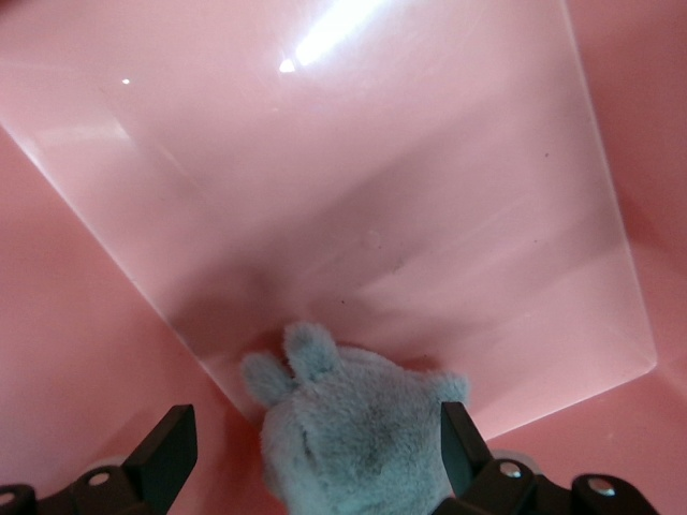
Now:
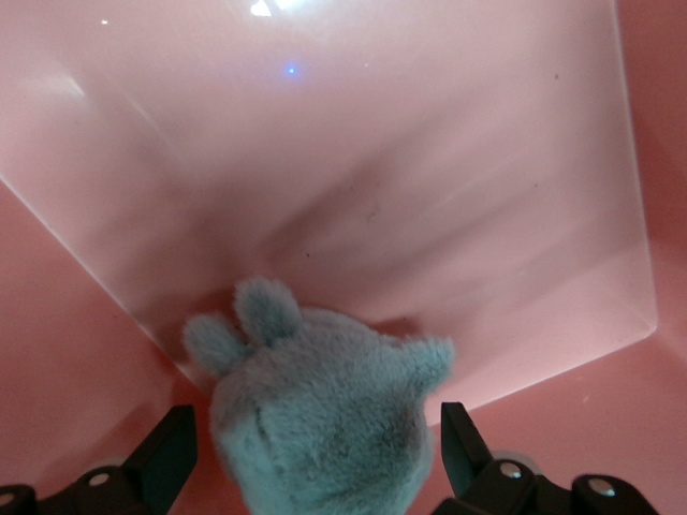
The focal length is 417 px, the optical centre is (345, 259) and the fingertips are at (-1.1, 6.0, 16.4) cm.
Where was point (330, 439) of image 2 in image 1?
[365, 458]
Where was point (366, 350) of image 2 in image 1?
[394, 382]
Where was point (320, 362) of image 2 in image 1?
[356, 392]
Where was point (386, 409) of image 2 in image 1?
[412, 433]
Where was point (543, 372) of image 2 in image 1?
[555, 404]
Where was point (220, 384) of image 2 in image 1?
[271, 412]
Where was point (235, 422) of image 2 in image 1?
[285, 444]
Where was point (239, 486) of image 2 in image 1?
[287, 500]
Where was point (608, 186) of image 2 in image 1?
[599, 241]
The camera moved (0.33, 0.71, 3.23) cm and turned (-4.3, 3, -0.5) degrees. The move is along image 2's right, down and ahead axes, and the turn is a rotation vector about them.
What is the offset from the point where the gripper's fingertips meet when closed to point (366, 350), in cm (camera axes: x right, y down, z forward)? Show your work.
Match in image 1: (394, 382)
Lens distortion: small
Without the rotation = (394, 382) rotated by (4.3, -3, 0.5) degrees = (370, 348)
Shift in x = 370 - 366 = 4 px, too small to triangulate
Estimated depth ≈ 15.6 cm
Right of the camera = (x - centre x) * depth / focal length = (366 - 345) * 15.6 / 417 = 0.8 cm
Down from the camera = (y - centre y) * depth / focal length = (350 - 259) * 15.6 / 417 = 3.4 cm
From the fingertips = (right, down, depth) - fingertips = (0.8, 3.4, 15.6) - (-1.1, 6.0, 16.4) = (1.9, -2.6, -0.8) cm
Between the fingers? no
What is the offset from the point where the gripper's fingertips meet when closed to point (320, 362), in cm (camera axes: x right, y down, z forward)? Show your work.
Match in image 1: (356, 392)
Lens distortion: small, but the point shifts too little to triangulate reliably
Estimated depth ≈ 14.9 cm
Right of the camera = (x - centre x) * depth / focal length = (320 - 345) * 14.9 / 417 = -0.9 cm
Down from the camera = (y - centre y) * depth / focal length = (362 - 259) * 14.9 / 417 = 3.7 cm
From the fingertips = (right, down, depth) - fingertips = (-0.9, 3.7, 14.9) - (-1.1, 6.0, 16.4) = (0.2, -2.3, -1.5) cm
Between the fingers? no
